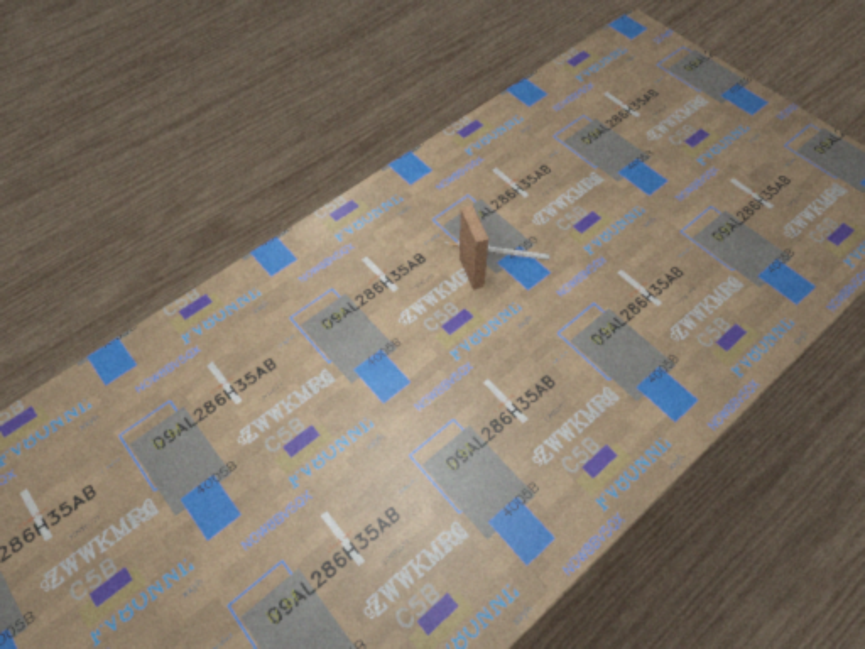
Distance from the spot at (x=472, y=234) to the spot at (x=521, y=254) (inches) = 5.0
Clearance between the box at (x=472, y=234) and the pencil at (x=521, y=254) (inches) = 0.3
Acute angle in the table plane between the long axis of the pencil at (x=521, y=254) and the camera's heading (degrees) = 77
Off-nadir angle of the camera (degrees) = 30
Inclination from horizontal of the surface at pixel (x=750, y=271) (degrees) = 0
